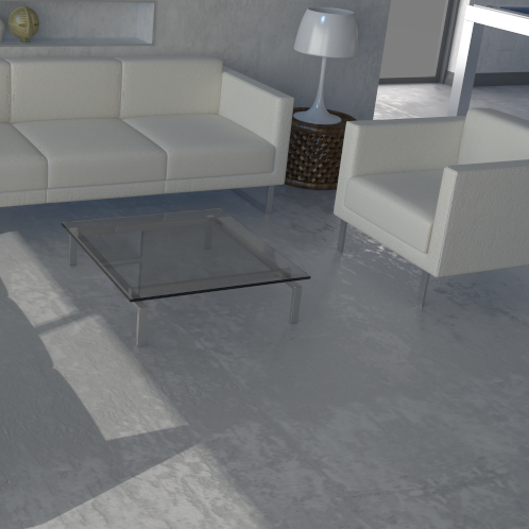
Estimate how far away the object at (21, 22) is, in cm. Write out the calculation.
Edges: (33, 9), (13, 35)
True span ~ 16.4 cm
Span in the image = sqrt((33 - 13)**2 + (35 - 9)**2) = 33 px
Focal length ~ 940 px
Depth = focal length * true span / span in the image = 940 * 16.4 / 33 = 467.2 cm
